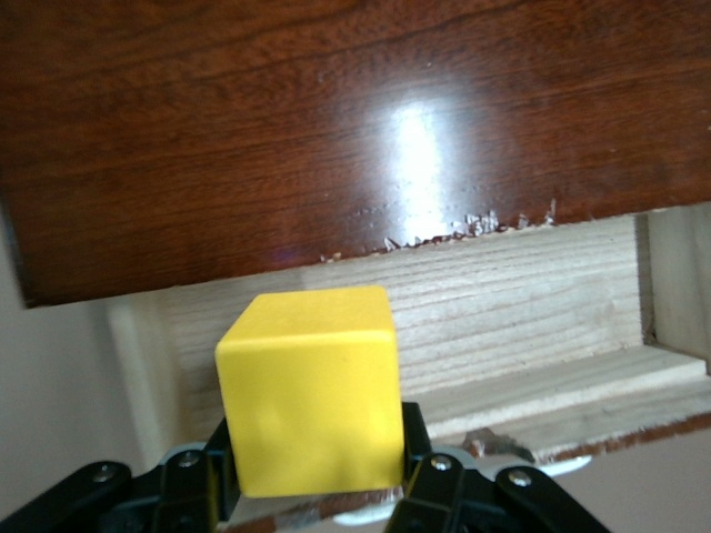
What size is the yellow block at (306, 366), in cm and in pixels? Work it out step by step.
True size ≈ 6.5 cm
Edges: (301, 292), (317, 493)
Size in the image = √((317 − 301)² + (493 − 292)²) = 202 px
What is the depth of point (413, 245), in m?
0.17
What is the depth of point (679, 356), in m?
0.26
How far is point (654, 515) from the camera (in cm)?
42.4
